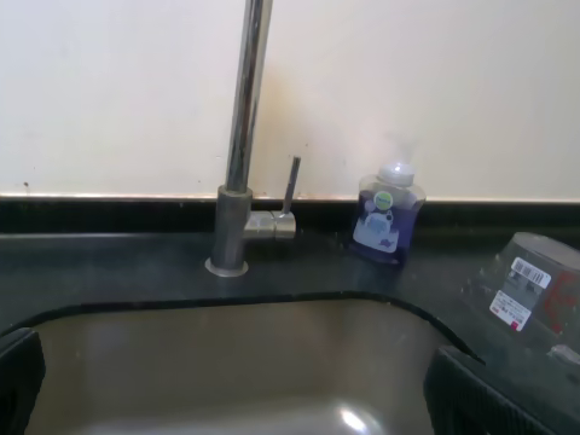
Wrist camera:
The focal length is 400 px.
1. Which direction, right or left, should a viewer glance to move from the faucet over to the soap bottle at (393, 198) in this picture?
right
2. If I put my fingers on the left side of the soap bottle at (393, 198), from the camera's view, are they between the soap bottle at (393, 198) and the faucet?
yes
